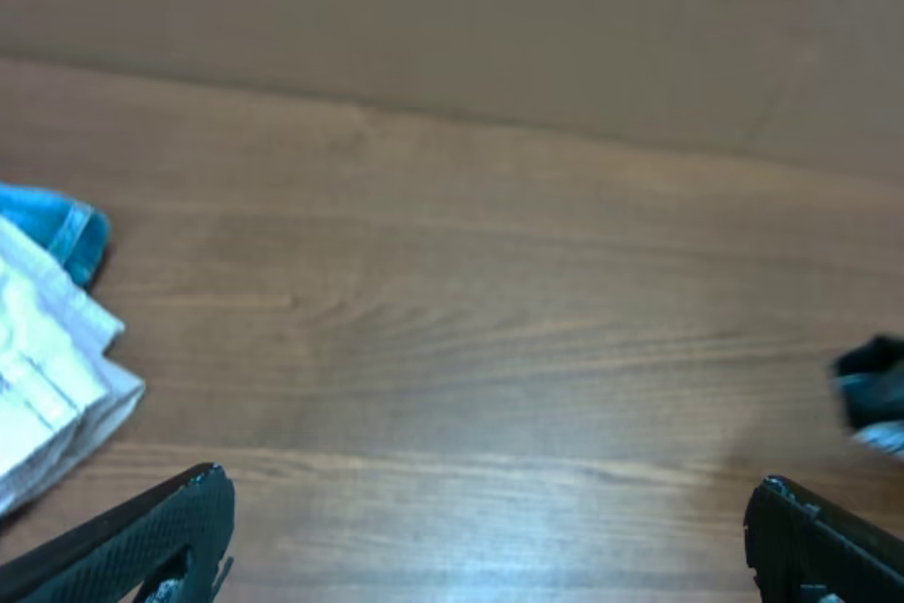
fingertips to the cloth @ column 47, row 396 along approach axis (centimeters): 15.6
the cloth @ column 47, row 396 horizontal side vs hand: left
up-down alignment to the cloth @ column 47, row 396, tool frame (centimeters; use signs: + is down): 9.3
